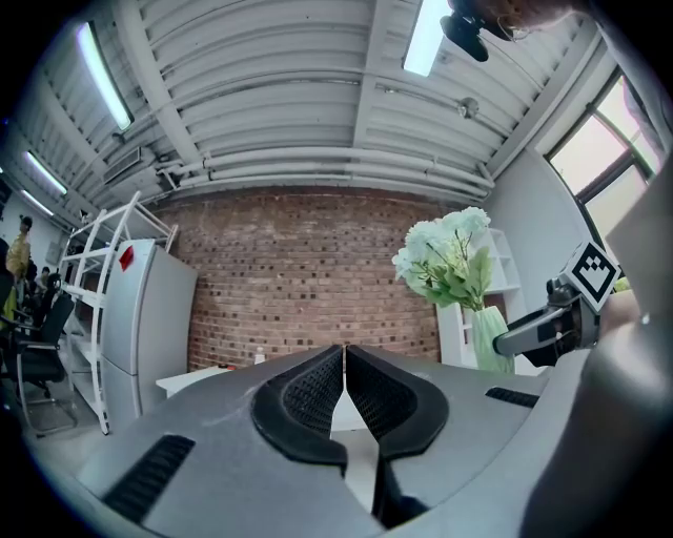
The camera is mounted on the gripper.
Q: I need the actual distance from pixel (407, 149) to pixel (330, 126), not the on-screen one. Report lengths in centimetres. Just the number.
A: 85.3
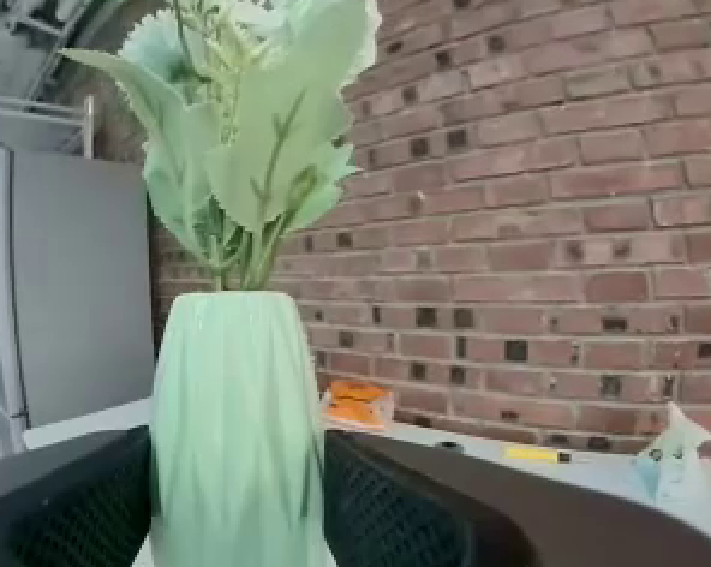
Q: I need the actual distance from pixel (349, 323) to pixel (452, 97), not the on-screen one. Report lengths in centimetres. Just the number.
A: 53.2
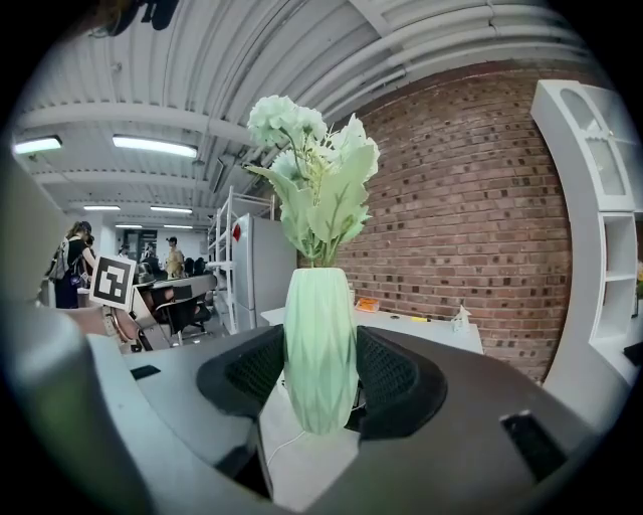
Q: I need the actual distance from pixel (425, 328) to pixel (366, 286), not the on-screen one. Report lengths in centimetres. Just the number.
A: 51.3
